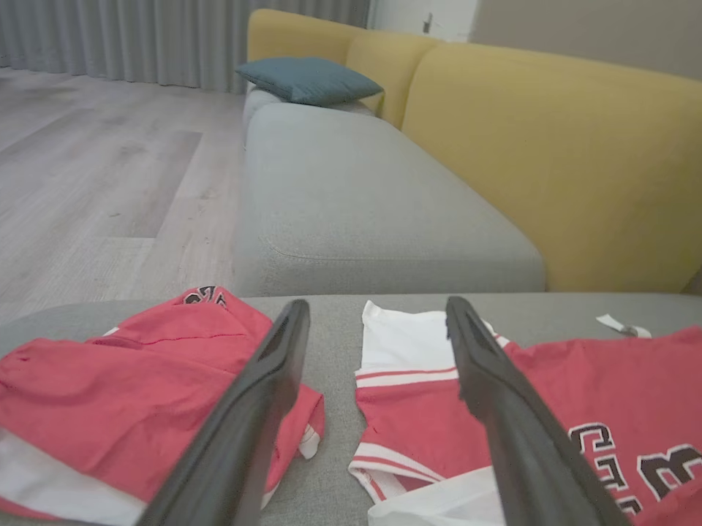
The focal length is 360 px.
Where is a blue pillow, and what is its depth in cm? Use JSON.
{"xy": [305, 79], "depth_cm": 143.8}
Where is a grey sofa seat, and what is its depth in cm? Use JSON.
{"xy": [360, 190], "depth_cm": 70.6}
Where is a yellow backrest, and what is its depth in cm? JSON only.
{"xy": [564, 145], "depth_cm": 71.4}
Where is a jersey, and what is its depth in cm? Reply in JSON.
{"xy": [564, 394], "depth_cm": 32.0}
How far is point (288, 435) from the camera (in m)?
0.226
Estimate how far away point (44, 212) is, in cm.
108.0
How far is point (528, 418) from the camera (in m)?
0.067
